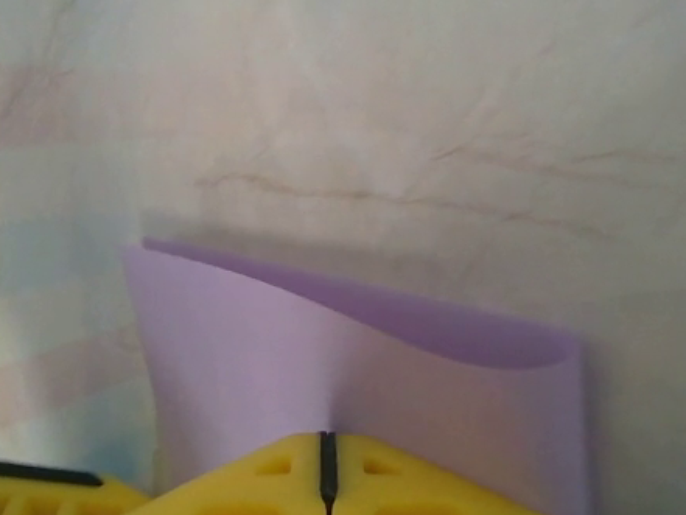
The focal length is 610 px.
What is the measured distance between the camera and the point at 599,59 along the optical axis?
6.2 centimetres

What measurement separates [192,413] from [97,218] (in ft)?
0.172

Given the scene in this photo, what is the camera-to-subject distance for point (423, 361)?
8.3cm

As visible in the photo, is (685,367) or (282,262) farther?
(282,262)

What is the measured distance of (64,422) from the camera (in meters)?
0.185

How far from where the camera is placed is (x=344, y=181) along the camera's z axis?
8.8 centimetres

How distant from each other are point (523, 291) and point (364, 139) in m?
0.030

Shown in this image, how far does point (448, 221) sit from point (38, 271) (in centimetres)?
14.4

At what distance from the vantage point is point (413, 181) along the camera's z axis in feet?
0.263

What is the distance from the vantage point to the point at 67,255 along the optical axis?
0.160 m

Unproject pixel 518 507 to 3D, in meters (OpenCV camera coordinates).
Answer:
(0.020, 0.028, 0.071)

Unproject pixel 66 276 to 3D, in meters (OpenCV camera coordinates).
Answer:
(-0.075, 0.005, 0.163)

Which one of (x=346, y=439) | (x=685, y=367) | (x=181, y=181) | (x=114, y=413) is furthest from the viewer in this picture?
(x=114, y=413)

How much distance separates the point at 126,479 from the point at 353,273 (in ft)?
0.355

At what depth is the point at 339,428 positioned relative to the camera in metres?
0.097

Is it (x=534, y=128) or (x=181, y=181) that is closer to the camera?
(x=534, y=128)

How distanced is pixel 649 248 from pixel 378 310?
0.037m

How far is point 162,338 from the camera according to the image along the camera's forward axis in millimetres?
132

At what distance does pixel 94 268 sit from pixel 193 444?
5.1 centimetres

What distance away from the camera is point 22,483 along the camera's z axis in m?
0.139

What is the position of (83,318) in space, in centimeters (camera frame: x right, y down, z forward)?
(-7.0, 1.6, 16.1)

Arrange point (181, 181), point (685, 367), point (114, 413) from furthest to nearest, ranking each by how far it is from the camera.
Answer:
point (114, 413) > point (181, 181) > point (685, 367)
